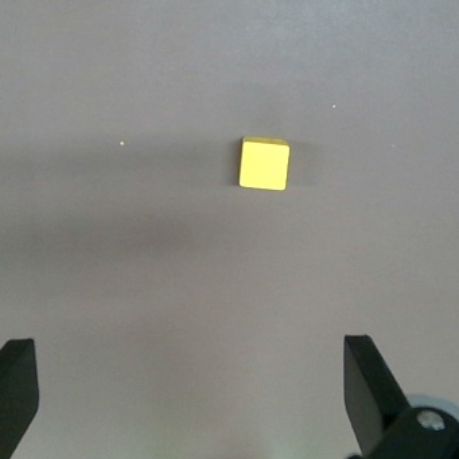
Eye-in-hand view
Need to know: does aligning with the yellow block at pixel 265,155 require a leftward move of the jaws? no
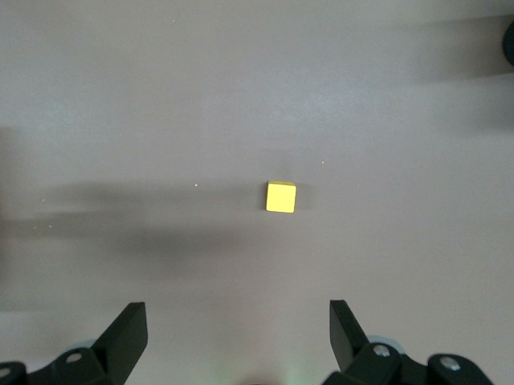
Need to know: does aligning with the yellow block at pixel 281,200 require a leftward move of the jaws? no
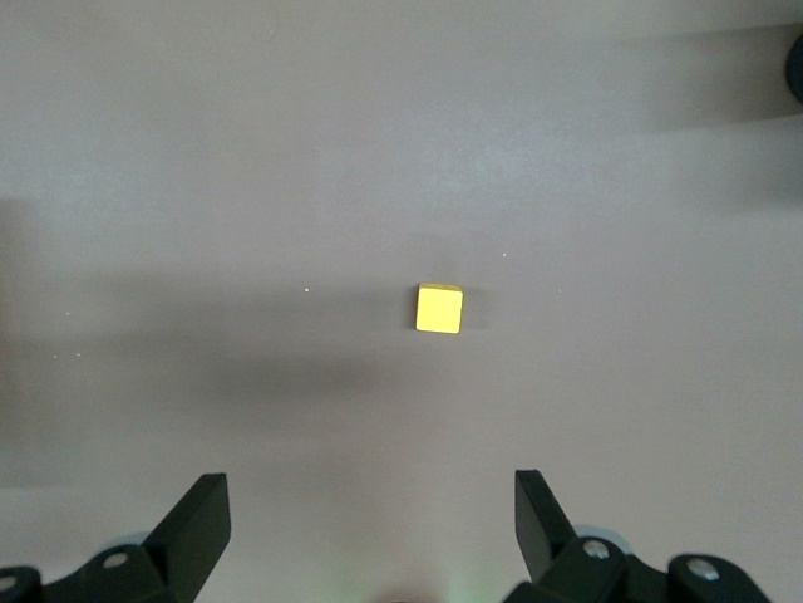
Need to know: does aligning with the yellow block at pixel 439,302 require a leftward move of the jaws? no
